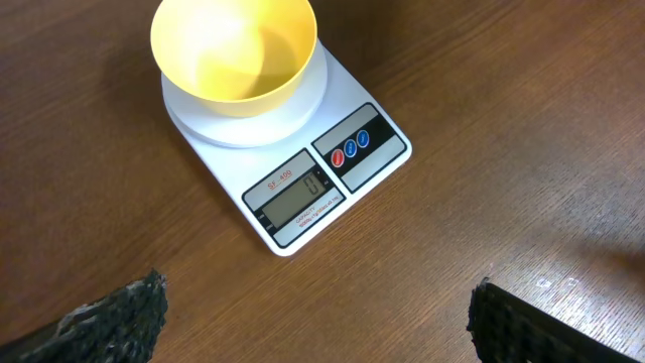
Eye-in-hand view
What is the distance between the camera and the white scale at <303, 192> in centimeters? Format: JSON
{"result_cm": 27.2}
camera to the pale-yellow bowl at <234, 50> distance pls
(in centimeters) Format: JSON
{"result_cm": 28.1}
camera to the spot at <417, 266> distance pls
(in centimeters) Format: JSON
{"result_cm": 27.7}
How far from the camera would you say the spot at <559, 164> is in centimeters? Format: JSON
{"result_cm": 31.0}
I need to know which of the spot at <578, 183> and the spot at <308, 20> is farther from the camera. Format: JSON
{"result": "spot at <578, 183>"}
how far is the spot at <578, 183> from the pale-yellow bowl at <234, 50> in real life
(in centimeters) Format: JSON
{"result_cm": 34.0}
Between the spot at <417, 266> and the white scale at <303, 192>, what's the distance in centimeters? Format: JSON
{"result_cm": 11.5}
